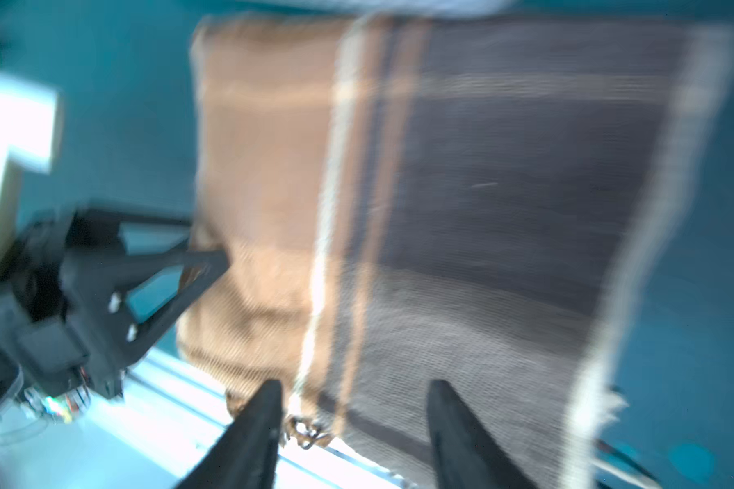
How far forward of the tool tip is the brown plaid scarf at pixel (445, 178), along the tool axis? Something like 0.093 metres.
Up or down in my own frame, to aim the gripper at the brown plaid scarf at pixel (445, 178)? Go up.
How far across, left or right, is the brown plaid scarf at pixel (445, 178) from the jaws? 0.058 metres right, approximately.
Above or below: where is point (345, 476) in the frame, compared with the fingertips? Point (345, 476) appears below the fingertips in the frame.
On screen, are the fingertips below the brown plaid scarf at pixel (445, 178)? Yes.
